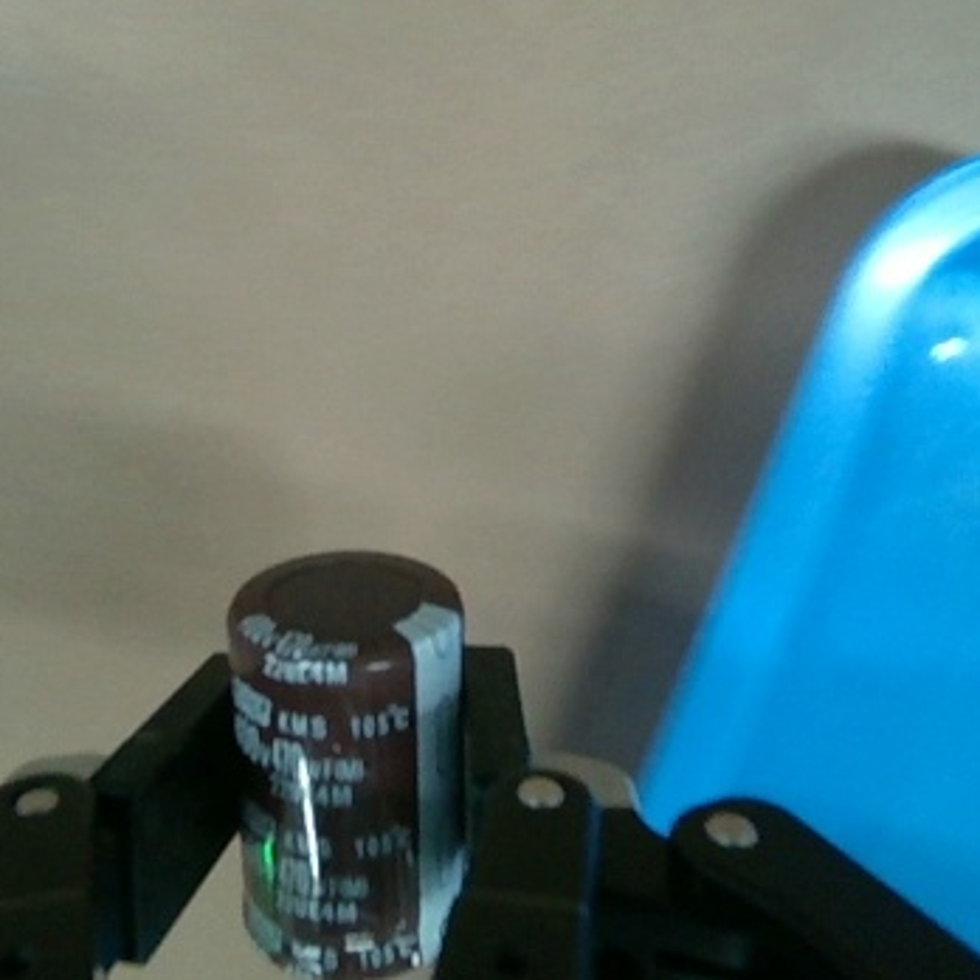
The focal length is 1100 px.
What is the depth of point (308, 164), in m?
0.22
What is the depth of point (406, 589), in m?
0.14
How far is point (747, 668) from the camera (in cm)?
20.1
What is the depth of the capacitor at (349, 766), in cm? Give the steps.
Physical size ≈ 2.6 cm
Endpoints: (242, 768), (459, 765)
Apparent size = sqrt((459 - 242)^2 + (768 - 765)^2) = 217 px
Distance = focal length * physical size / apparent size = 1100 * 2.6 / 217 = 13.2 cm
